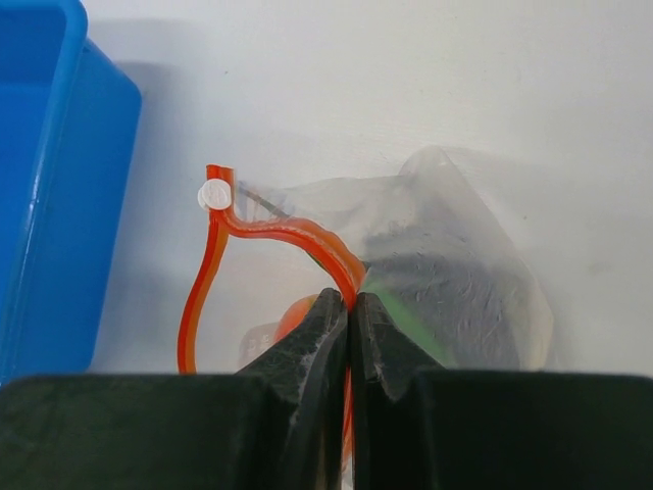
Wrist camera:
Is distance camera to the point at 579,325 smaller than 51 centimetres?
yes
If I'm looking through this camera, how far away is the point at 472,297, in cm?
37.6
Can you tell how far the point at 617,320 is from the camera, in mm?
348
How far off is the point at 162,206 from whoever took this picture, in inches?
19.4
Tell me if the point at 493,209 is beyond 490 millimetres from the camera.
no
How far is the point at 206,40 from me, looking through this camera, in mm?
508
